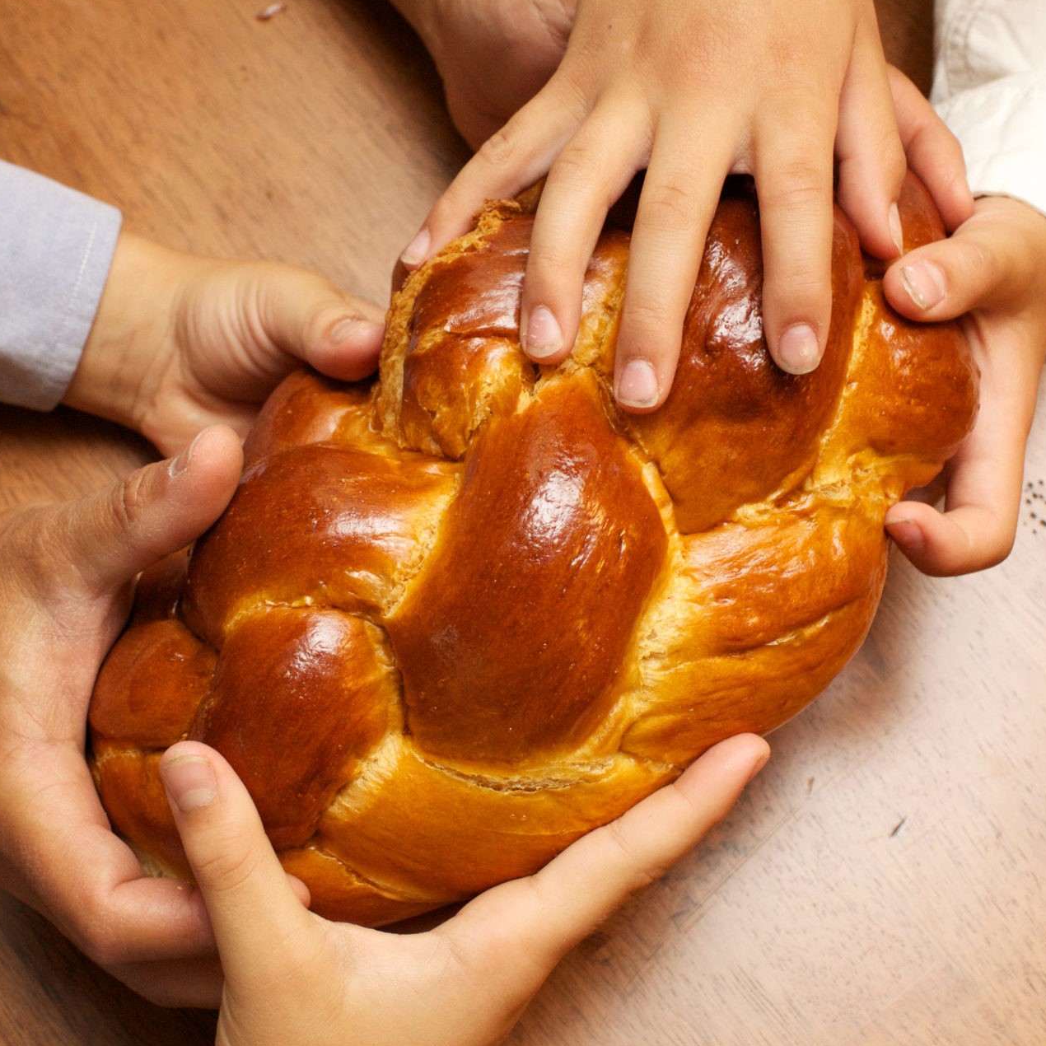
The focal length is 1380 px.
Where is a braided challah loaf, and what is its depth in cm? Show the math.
Position in the image: (526, 567)
Endpoints: (109, 808), (950, 327)
Apparent size = √((950 − 109)² + (808 − 327)²) = 969 px
True size ≈ 23.0 cm
Depth = focal length × true size ÷ apparent size = 1380 × 23.0 ÷ 969 = 32.8 cm
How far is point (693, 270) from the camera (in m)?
0.332
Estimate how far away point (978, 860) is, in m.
0.424
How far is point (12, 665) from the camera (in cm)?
37.2
